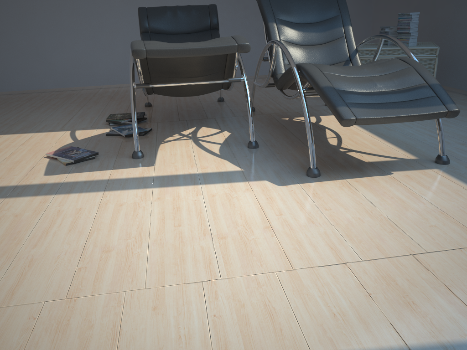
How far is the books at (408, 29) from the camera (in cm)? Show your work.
Opposite edges: (411, 12), (409, 47)
Physical span ≈ 32.5 cm
Apparent span = √((411 - 409)² + (47 - 12)²) = 35 px
Focal length ≈ 400 px
Distance from the camera = focal length × physical span / apparent span = 400 × 32.5 / 35 = 371.4 cm
